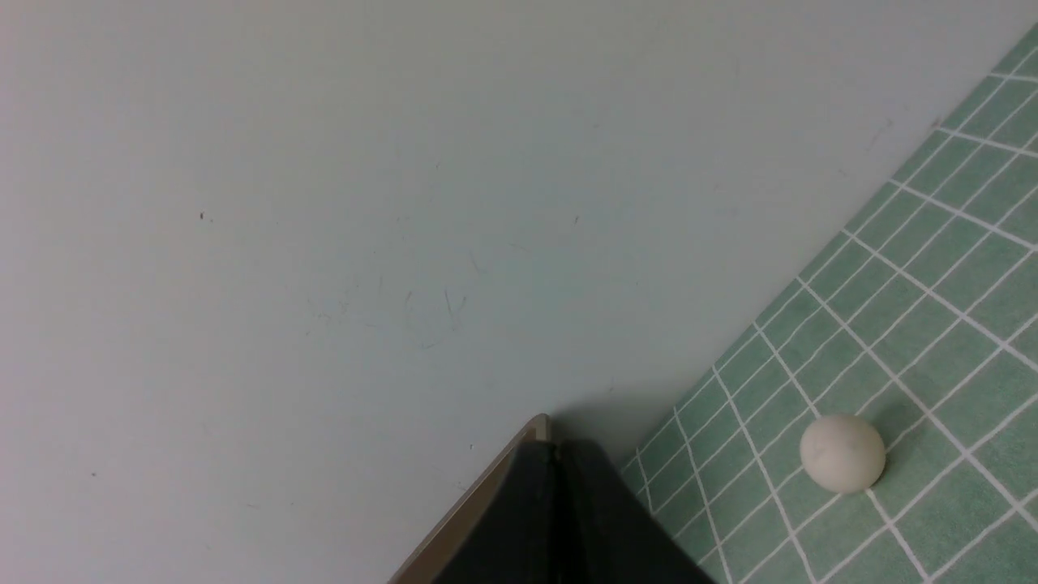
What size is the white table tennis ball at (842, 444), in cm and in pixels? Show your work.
Real span: about 4.0 cm
Opposite edges: (842, 414), (842, 492)
Span in the image = 492 - 414 = 78 px
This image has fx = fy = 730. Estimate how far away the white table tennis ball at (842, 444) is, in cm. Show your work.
Distance = focal length * real span / span in the image = 730 * 4.0 / 78 = 37.4 cm
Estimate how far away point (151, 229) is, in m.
0.585
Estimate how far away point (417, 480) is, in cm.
66.6
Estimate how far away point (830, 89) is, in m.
0.549
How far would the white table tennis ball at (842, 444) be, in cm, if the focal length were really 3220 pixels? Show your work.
Distance = focal length * real span / span in the image = 3220 * 4.0 / 78 = 165.1 cm
